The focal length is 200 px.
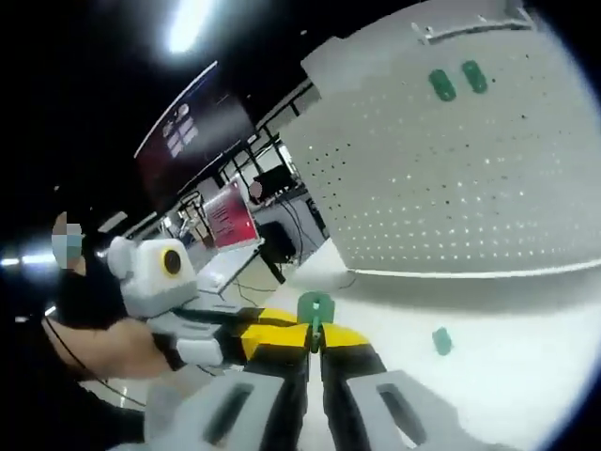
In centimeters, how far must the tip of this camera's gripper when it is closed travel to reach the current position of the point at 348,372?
7.0

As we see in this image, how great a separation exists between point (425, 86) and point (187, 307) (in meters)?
0.371

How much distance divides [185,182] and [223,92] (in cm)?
35.1

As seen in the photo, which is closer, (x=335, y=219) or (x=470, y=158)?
(x=470, y=158)

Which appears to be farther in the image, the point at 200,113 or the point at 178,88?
the point at 178,88

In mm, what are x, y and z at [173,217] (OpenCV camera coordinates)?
(-3793, -363, 4448)

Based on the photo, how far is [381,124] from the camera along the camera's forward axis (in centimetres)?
24.9

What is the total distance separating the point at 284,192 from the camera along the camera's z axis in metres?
3.099

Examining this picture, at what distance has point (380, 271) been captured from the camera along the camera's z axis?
0.437 m

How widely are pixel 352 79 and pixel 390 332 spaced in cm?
288.7

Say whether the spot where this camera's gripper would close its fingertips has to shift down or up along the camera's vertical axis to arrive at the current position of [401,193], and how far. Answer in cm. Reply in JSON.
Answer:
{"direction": "up", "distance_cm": 11.6}

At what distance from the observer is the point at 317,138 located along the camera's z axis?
0.333 m

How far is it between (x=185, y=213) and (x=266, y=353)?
546.1cm

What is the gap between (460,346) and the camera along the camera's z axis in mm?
185

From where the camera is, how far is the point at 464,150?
191 mm

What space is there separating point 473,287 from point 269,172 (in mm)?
3042

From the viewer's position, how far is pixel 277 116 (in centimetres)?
391.8

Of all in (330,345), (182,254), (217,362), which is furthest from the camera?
(182,254)

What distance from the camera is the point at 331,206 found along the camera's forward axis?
16.07 inches

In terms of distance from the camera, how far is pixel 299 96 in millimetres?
3317

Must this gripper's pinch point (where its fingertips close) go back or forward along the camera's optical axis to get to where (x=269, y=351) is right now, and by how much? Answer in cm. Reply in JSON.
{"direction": "back", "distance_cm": 5.7}

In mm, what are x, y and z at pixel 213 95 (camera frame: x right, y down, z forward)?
(-317, -436, 470)

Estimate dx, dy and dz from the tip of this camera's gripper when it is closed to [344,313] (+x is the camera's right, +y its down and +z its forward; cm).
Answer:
(5.4, 11.3, 24.9)

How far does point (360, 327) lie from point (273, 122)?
4.731m

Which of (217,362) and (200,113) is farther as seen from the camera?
(200,113)

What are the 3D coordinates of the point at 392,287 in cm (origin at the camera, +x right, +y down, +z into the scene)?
(16.4, 11.8, 37.4)

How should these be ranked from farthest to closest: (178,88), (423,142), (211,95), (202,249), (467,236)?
(202,249), (178,88), (211,95), (467,236), (423,142)
